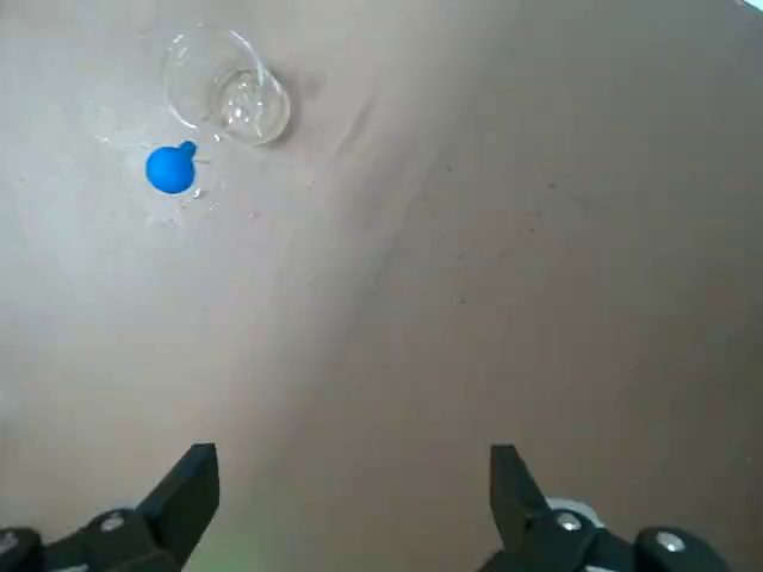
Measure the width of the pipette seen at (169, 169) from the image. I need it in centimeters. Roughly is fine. 3
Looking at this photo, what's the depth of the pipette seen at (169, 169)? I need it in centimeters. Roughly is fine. 34
